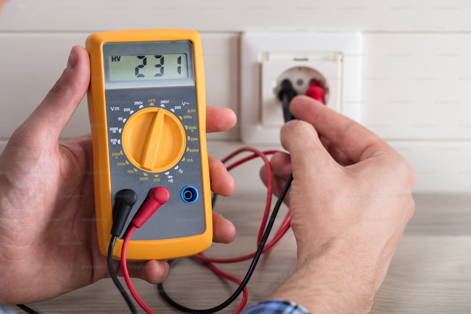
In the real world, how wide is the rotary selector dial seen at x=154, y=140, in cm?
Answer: 3.8 centimetres
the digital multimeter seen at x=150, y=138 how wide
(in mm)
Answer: 65 millimetres
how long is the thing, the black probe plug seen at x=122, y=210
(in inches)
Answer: 1.1 inches
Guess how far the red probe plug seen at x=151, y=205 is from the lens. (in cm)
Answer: 37.5 centimetres
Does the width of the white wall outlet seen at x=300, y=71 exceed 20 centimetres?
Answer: no
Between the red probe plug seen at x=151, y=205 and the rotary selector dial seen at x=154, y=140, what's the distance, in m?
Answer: 0.040 metres
